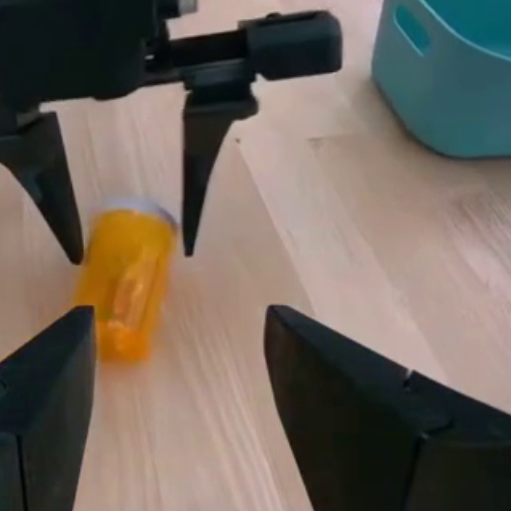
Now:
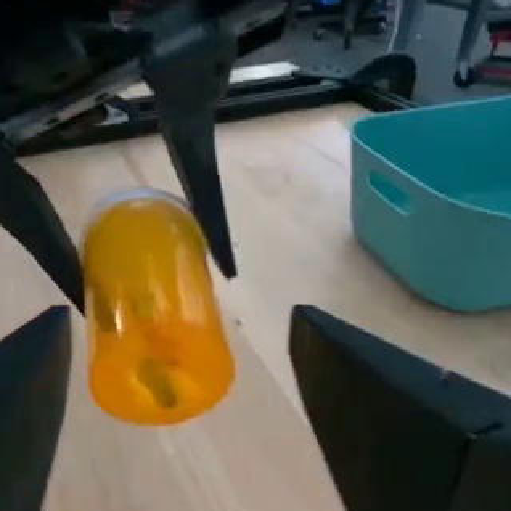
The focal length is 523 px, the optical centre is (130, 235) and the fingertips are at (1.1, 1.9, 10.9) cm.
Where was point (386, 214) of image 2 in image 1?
[404, 53]
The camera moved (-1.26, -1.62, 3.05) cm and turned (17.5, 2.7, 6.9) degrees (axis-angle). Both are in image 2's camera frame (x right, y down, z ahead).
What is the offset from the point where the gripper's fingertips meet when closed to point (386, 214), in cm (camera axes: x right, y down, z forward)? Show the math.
Same point in image 1: (404, 53)
Lens distortion: small
With the camera's turn undone = (404, 53) rotated by (-17.5, -2.7, -6.9) degrees = (345, 194)
Disparity in x = 345 − 386 = -41 px
Pixels from centre = 345 − 130 = 215 px
Depth = (focal length × move right − pixels from centre × move ahead) ÷ disparity = (523 × (-1.26) − 215 × 3.05) ÷ (-41) = (-658.98 − 655.75) ÷ (-41) = -1314.73 ÷ (-41) = 32.1 cm
Right of the camera = (x − centre x) × depth ÷ focal length = (386 − 130) × 32.1 ÷ 523 = 15.7 cm
Down from the camera = (y − centre y) × depth ÷ focal length = (214 − 235) × 32.1 ÷ 523 = -1.3 cm
Offset = (right, down, depth) − fingertips = (15.7, -1.3, 32.1) − (1.1, 1.9, 10.9) = (14.6, -3.2, 21.2) cm
Would the fingertips close on that exact spot? no
